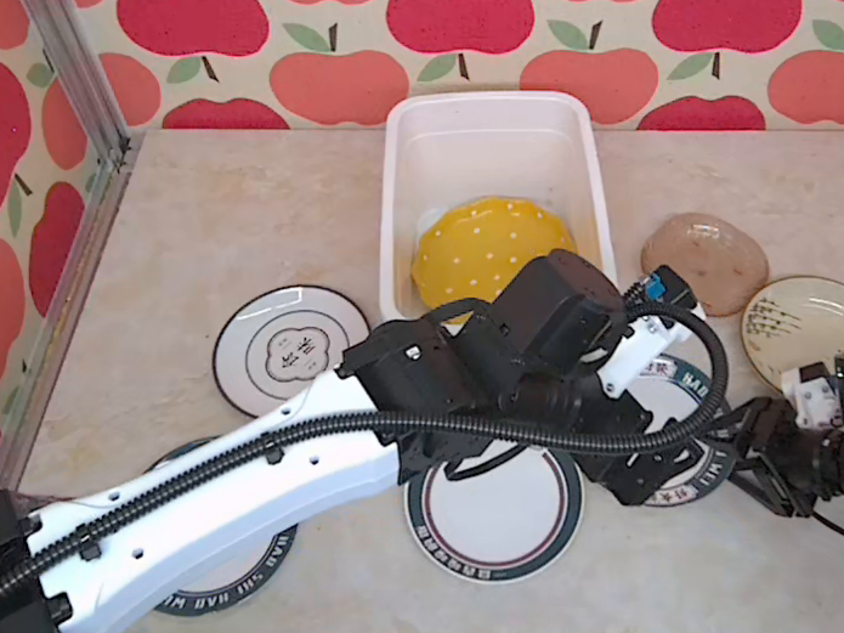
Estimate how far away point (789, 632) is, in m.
0.831
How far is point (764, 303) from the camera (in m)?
1.038
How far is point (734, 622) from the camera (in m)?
0.838
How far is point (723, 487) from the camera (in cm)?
90.4
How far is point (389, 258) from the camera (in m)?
0.888
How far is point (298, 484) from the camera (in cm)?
45.8
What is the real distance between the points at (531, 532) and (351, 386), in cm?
45.5
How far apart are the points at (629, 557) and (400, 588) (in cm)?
22.6
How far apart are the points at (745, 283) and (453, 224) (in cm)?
36.5
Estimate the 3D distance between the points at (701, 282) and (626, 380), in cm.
50.2
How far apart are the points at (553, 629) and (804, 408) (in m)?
0.320
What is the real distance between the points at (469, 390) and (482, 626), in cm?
43.6
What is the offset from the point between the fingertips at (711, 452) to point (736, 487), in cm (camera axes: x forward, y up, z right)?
-1.3, -3.2, 2.3
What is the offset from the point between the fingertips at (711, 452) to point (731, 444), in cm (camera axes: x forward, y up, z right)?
-8.0, 2.9, 0.0
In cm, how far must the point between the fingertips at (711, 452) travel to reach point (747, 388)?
10.1
